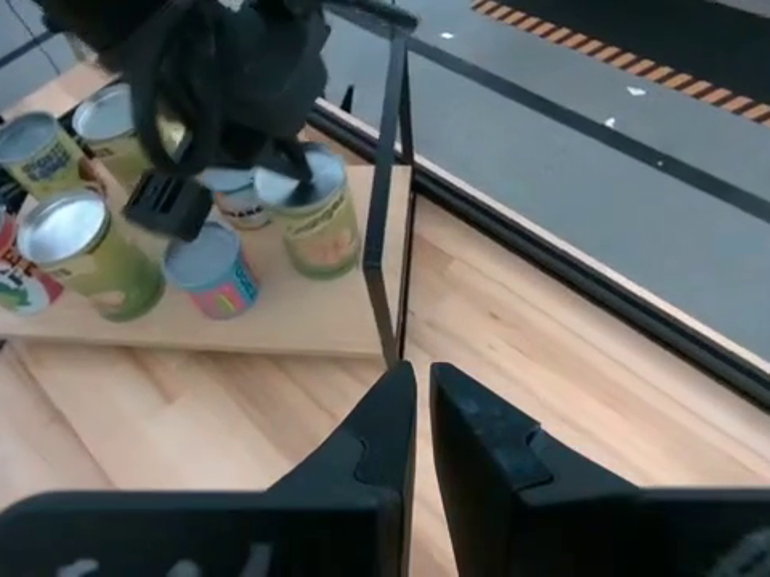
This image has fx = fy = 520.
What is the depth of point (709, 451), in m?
0.395
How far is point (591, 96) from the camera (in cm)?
176.6
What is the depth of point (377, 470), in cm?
6.3
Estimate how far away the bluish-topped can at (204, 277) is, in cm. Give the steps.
Physical size ≈ 5.4 cm
Edges: (183, 290), (244, 256)
Size in pixels = √((244 − 183)² + (290 − 256)²) = 70 px
Distance = focal length × physical size / size in pixels = 520 × 5.4 / 70 = 40.1 cm
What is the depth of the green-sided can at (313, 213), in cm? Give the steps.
Physical size ≈ 5.5 cm
Edges: (284, 228), (350, 195)
Size in pixels = √((350 − 284)² + (228 − 195)²) = 74 px
Distance = focal length × physical size / size in pixels = 520 × 5.5 / 74 = 38.6 cm
